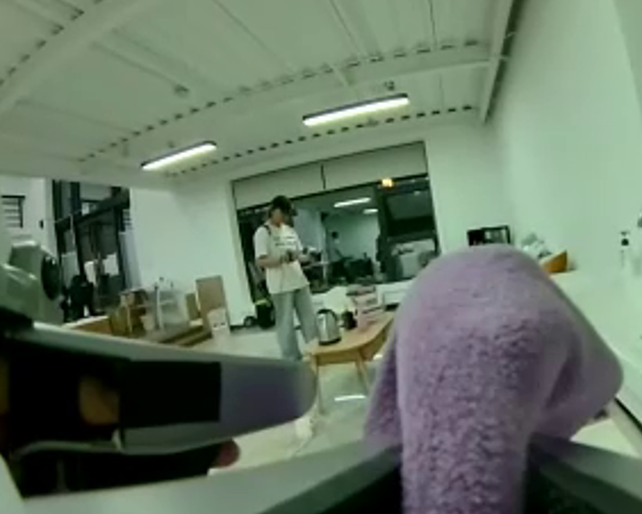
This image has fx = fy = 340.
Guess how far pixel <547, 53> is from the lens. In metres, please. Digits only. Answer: 1.62
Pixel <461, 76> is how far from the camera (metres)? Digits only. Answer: 3.44
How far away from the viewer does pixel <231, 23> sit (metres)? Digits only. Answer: 2.54
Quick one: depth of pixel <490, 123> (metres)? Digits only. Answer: 4.03
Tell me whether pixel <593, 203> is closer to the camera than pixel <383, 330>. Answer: yes
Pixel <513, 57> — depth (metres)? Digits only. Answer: 2.48
